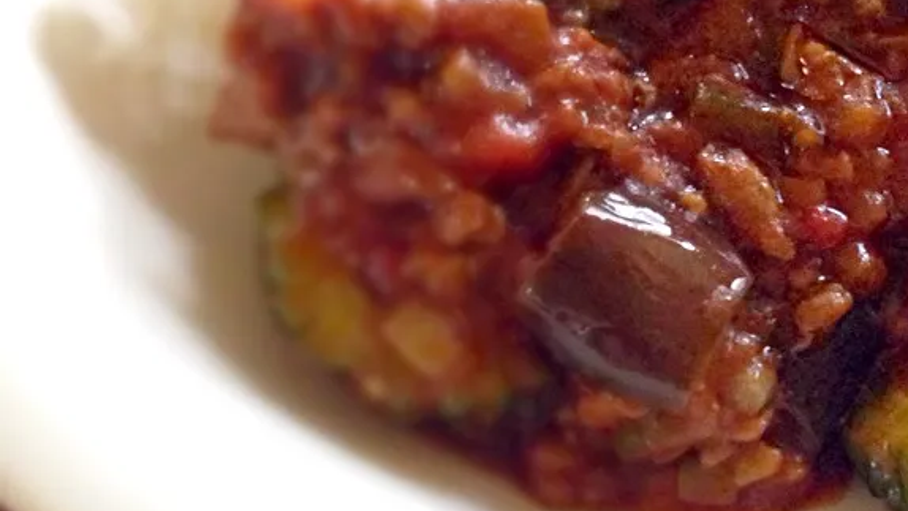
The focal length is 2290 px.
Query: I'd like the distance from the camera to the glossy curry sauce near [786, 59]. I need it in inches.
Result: I'd estimate 12.0in.
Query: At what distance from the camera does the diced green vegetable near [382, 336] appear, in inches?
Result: I'd say 10.9in.
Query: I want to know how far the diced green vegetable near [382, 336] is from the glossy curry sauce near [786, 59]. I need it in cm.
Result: approx 6.6cm
